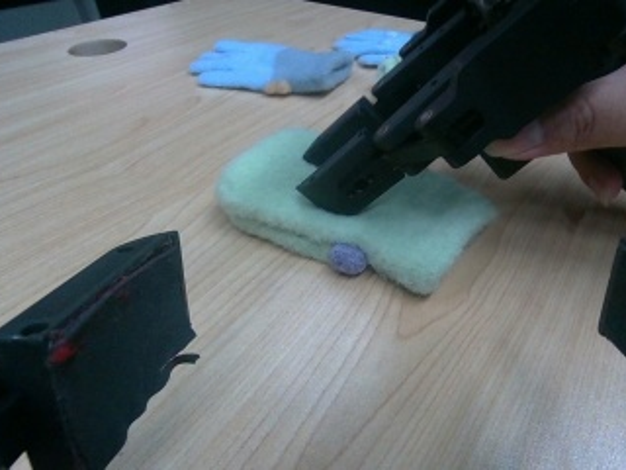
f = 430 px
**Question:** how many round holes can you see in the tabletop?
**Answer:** There is one round hole visible in the tabletop.

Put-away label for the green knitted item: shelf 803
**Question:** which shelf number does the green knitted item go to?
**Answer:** Shelf 803

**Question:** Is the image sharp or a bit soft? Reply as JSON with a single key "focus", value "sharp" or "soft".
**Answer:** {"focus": "soft"}

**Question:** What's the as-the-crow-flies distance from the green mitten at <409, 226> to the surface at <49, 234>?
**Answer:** Approximately 16.2cm

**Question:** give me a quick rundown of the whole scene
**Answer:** A hand-held black gripper is pressing its jaws onto a fuzzy pale-green knitted item with a purple tip, on a light wood-grain table. Light blue gloves lie further back on the table. Dark gripper jaws also show at the left and right edges of the view.

